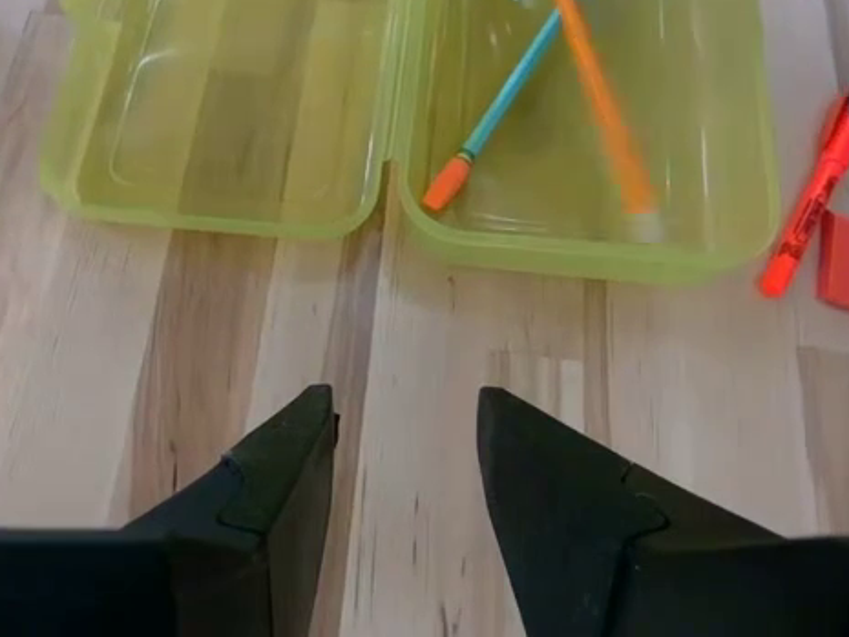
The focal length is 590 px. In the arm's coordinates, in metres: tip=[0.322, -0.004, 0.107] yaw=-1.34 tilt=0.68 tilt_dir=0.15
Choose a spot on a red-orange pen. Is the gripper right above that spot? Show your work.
Red-orange pen: at (838, 141)
Spot straight below the gripper: (370, 468)
Error right in the picture ~ 0.222 m
Error up in the picture ~ 0.148 m
Picture right, in the arm's axes = (cos(yaw), sin(yaw)) = (cos(-1.34), sin(-1.34)) = (0.229, -0.973)
Picture up, in the arm's axes = (-sin(yaw), cos(yaw)) = (0.973, 0.229)
Move = error right * picture right + error up * picture up = 0.222 * (0.229, -0.973) + 0.148 * (0.973, 0.229) = (0.195, -0.182) m
New position = tip + move = (0.322, -0.004) + (0.195, -0.182) = (0.517, -0.186) m
Distance to move = sqrt(0.195**2 + (-0.182)**2) = 0.267 m
Lined up (within 0.02 m)? 0.267 >= 0.02, so no
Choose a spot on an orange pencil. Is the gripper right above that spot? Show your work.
Orange pencil: at (639, 199)
Spot straight below the gripper: (370, 468)
Error right in the picture ~ 0.122 m
Error up in the picture ~ 0.116 m
Picture right, in the arm's axes = (cos(yaw), sin(yaw)) = (cos(-1.34), sin(-1.34)) = (0.229, -0.973)
Picture up, in the arm's axes = (-sin(yaw), cos(yaw)) = (0.973, 0.229)
Move = error right * picture right + error up * picture up = 0.122 * (0.229, -0.973) + 0.116 * (0.973, 0.229) = (0.141, -0.092) m
New position = tip + move = (0.322, -0.004) + (0.141, -0.092) = (0.463, -0.096) m
Distance to move = sqrt(0.141**2 + (-0.092)**2) = 0.168 m
Lined up (within 0.02 m)? 0.168 >= 0.02, so no
